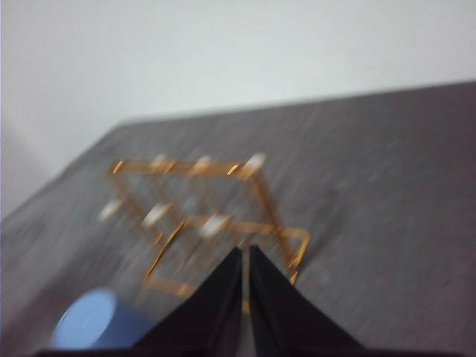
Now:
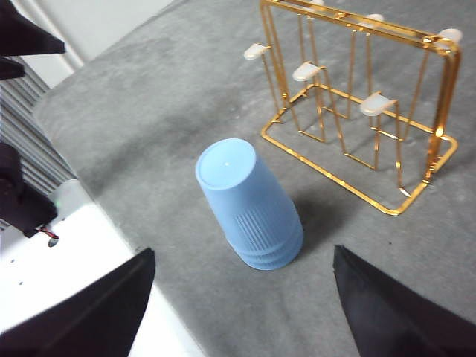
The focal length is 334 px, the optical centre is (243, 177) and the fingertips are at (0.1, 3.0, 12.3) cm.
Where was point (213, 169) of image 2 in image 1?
[74, 331]
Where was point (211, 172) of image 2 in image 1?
[73, 335]
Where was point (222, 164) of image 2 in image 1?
[82, 324]
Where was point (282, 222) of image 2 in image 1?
out of view
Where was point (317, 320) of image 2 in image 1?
out of view
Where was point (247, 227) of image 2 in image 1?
out of view
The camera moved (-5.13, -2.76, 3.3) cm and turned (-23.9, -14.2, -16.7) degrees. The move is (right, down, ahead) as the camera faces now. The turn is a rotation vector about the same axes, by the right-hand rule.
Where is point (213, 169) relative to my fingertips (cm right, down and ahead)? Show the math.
In image 1: (74, 331)
Lens distortion: small
Corrected for the turn = (74, 331) rotated by (23.9, 14.2, 16.7) degrees = (163, 142)
Shift in x = 163 - 213 = -50 px
Pixels from centre = 163 - 243 = -80 px
Depth = (focal length * move right - pixels from centre * move ahead) / shift = (334 * (-5.13) - (-80) * 3.3) / (-50) = (-1713.42 - (-264)) / (-50) = -1449.42 / (-50) = 29.0 cm
Right of the camera = (x - centre x) * depth / focal length = (213 - 243) * 29.0 / 334 = -2.6 cm
Down from the camera = (y - centre y) * depth / focal length = (169 - 177) * 29.0 / 334 = -0.7 cm
Offset = (right, down, depth) - fingertips = (-2.6, -0.7, 29.0) - (0.1, 3.0, 12.3) = (-2.7, -3.7, 16.7) cm
Would the fingertips close on that exact spot? no
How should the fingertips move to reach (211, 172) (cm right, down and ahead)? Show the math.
In image 1: (73, 335)
Lens distortion: small
Corrected for the turn = (73, 335) rotated by (23.9, 14.2, 16.7) degrees = (162, 145)
Shift in x = 162 - 211 = -49 px
Pixels from centre = 162 - 243 = -81 px
Depth = (focal length * move right - pixels from centre * move ahead) / shift = (334 * (-5.13) - (-81) * 3.3) / (-49) = (-1713.42 - (-267.3)) / (-49) = -1446.12 / (-49) = 29.5 cm
Right of the camera = (x - centre x) * depth / focal length = (211 - 243) * 29.5 / 334 = -2.8 cm
Down from the camera = (y - centre y) * depth / focal length = (172 - 177) * 29.5 / 334 = -0.4 cm
Offset = (right, down, depth) - fingertips = (-2.8, -0.4, 29.5) - (0.1, 3.0, 12.3) = (-2.9, -3.4, 17.2) cm
Would the fingertips close on that exact spot? no
